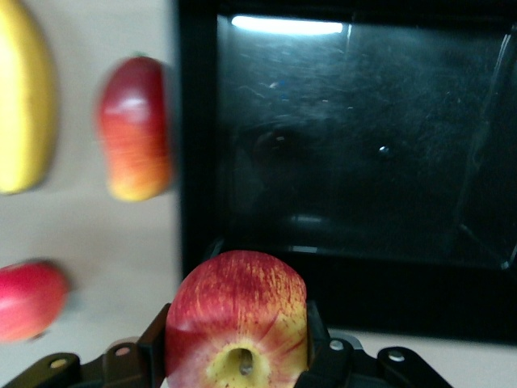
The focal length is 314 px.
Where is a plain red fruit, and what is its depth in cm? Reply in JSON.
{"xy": [28, 300], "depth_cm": 30.5}
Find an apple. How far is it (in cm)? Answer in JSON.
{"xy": [237, 319], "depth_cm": 12.9}
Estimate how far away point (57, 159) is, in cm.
30.8
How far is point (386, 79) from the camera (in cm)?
25.8
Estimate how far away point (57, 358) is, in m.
0.104
